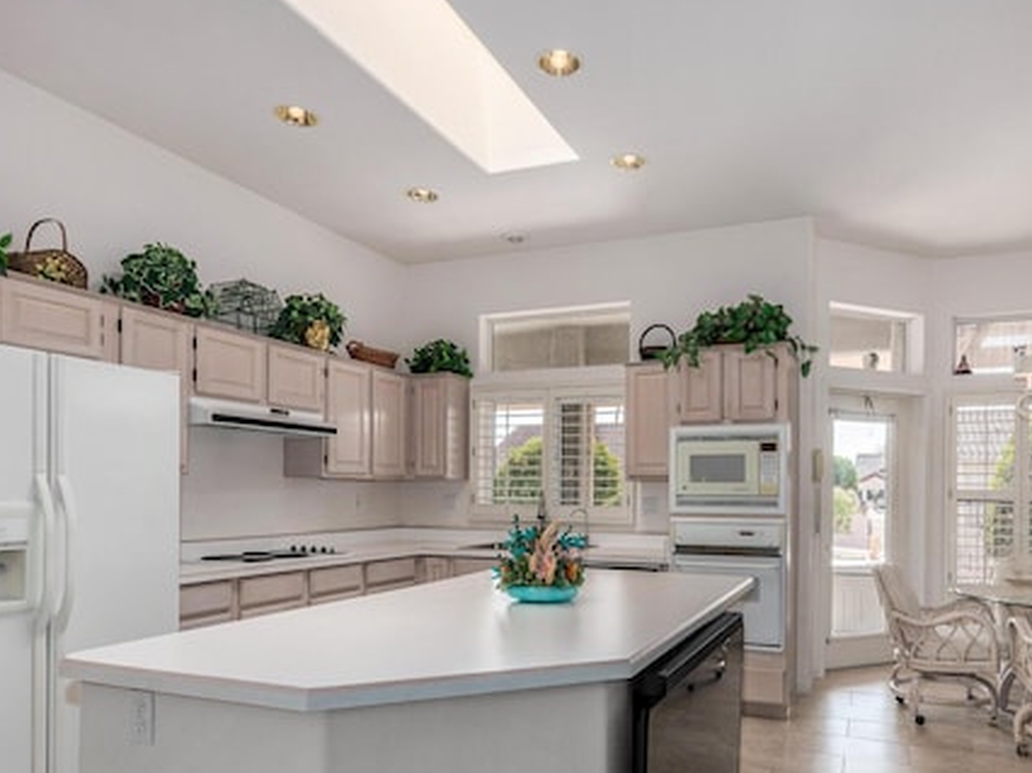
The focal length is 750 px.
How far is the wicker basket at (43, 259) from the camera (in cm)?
319.3
